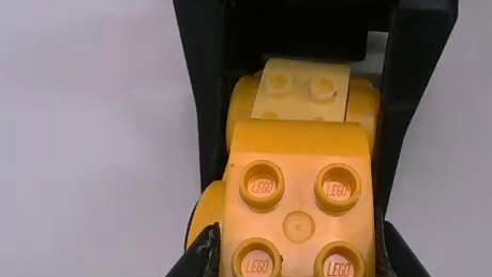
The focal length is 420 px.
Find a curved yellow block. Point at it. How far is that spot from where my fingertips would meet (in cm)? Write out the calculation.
Where the fingertips would meet: at (284, 250), depth ~ 9.5 cm
Curved yellow block: at (298, 207), depth ~ 9.0 cm
Ahead = object depth - fingertip depth = 9.0 - 9.5 = -0.5 cm
Right of the fingertips ~ 0.3 cm
Down from the fingertips ~ -1.1 cm
Distance = sqrt(ahead**2 + right**2 + down**2) = sqrt((-0.5)**2 + 0.3**2 + (-1.1)**2) = 1.2 cm
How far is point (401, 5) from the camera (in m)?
0.134
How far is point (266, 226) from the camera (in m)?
0.088
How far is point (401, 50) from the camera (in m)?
0.136
